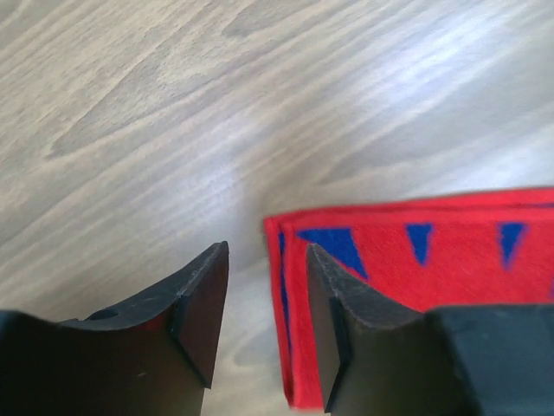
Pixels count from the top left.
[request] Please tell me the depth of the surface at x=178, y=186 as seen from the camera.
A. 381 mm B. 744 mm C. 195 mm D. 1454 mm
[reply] C.
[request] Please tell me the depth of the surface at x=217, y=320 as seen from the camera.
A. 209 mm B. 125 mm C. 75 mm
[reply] B.
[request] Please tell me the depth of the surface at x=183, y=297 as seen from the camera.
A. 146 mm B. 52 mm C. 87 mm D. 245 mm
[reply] C.
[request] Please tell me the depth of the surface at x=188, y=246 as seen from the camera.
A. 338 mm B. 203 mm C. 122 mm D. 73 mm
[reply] B.
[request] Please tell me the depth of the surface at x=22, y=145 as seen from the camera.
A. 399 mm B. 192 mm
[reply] B.
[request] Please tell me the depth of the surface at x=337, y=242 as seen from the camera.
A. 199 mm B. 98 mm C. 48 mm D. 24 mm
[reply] A.
